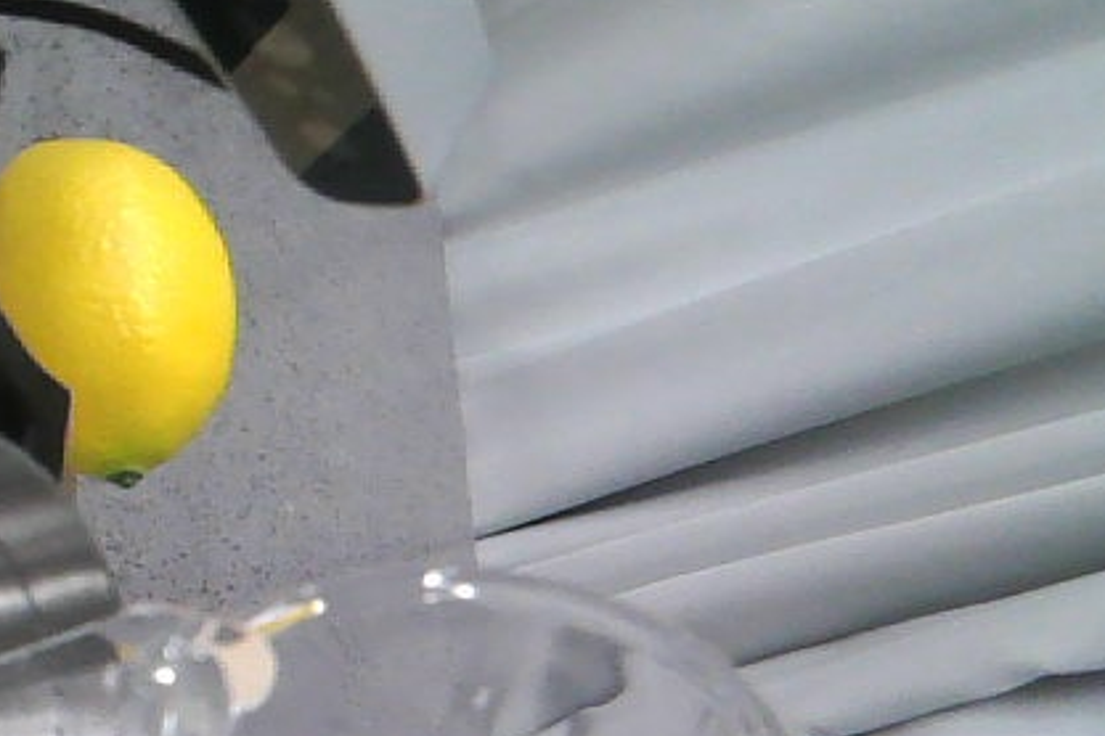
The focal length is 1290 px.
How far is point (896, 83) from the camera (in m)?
0.697
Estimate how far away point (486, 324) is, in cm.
73.8
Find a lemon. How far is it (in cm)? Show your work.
Location: (94, 247)
Edges: (48, 141), (185, 439)
Apparent span = √((185 − 48)² + (439 − 141)²) = 328 px
Real span ≈ 7.8 cm
Distance = focal length × real span ÷ apparent span = 1290 × 7.8 ÷ 328 = 30.7 cm
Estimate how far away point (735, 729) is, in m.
0.122
